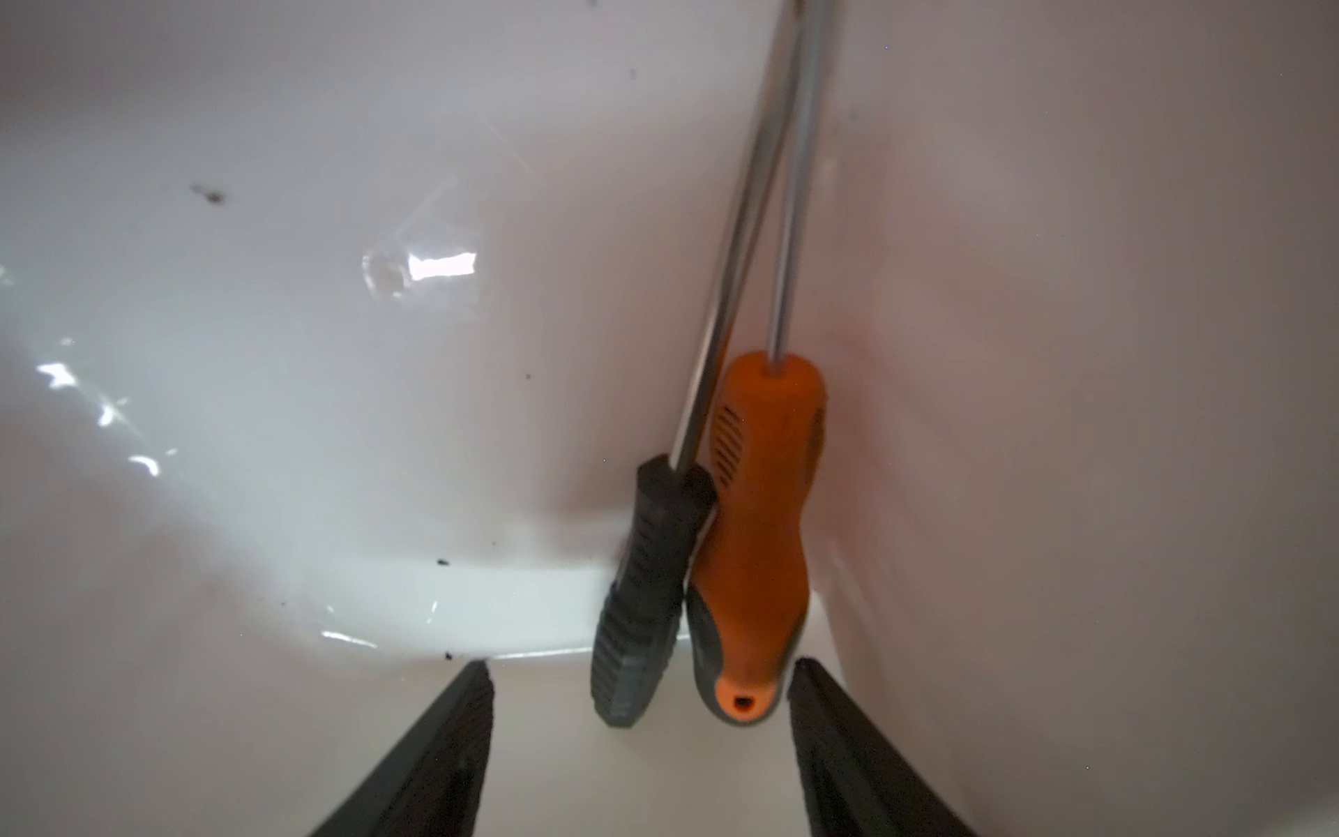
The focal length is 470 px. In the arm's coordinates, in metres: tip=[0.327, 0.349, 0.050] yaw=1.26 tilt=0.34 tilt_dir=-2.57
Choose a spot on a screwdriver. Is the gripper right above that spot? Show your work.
Screwdriver: pixel (750, 577)
Spot straight below the gripper: (670, 645)
Error right in the image ≈ 0.017 m
Error up in the image ≈ 0.020 m
Image right, in the arm's axes = (cos(yaw), sin(yaw)) = (cos(1.26), sin(1.26)) = (0.306, 0.952)
Image up, in the arm's axes = (-sin(yaw), cos(yaw)) = (-0.952, 0.306)
Move = error right × image right + error up × image up = 0.017 × (0.306, 0.952) + 0.020 × (-0.952, 0.306) = (-0.014, 0.022) m
New position = tip + move = (0.327, 0.349) + (-0.014, 0.022) = (0.313, 0.371) m
Distance to move = √((-0.014)² + 0.022²) = 0.026 m
Lined up (within 0.02 m)? 0.026 ≥ 0.02, so no
